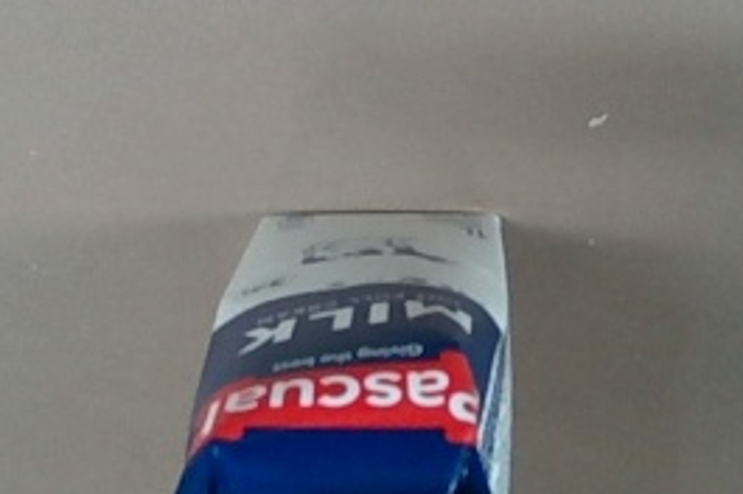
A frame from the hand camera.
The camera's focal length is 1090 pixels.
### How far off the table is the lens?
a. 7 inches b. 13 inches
b

